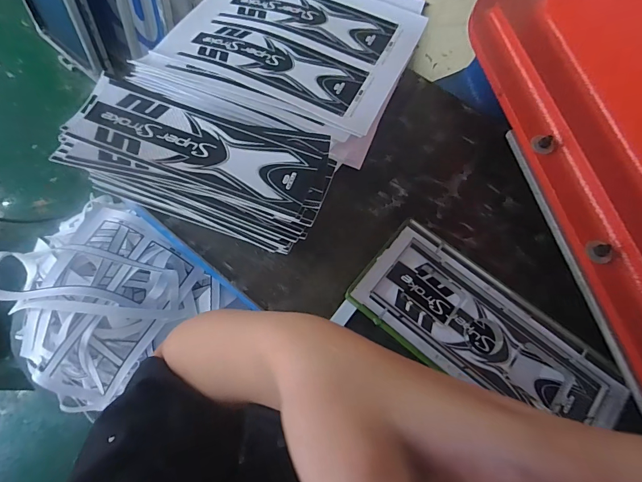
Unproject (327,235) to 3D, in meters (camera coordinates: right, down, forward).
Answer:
(0.008, -0.006, 0.479)

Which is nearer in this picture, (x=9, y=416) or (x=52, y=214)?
(x=9, y=416)

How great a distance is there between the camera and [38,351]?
0.60m

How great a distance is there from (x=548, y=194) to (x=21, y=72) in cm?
259.4

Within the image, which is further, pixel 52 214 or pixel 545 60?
pixel 52 214

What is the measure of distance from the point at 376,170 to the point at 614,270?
0.30m

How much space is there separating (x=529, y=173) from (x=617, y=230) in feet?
0.38

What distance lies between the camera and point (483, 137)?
0.55 meters

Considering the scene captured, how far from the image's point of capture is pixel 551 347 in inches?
16.62

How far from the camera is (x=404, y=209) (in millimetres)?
494

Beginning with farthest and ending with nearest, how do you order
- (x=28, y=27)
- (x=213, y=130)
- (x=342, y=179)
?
(x=28, y=27) → (x=342, y=179) → (x=213, y=130)

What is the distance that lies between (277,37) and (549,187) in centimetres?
42.6

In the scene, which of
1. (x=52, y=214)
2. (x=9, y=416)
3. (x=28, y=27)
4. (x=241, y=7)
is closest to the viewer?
(x=241, y=7)

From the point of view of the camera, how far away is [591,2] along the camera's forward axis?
474 mm

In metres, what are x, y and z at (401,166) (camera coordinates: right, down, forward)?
(0.116, -0.107, 0.528)

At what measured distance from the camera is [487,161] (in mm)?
533

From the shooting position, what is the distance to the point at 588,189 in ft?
1.44

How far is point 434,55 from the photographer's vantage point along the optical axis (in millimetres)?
1113

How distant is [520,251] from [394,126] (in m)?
0.25

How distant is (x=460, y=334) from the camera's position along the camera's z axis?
0.42 metres

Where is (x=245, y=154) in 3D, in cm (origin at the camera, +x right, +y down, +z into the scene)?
(-8.3, -9.4, 39.9)

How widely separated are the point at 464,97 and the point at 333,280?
466 mm

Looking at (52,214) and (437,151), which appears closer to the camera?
(437,151)
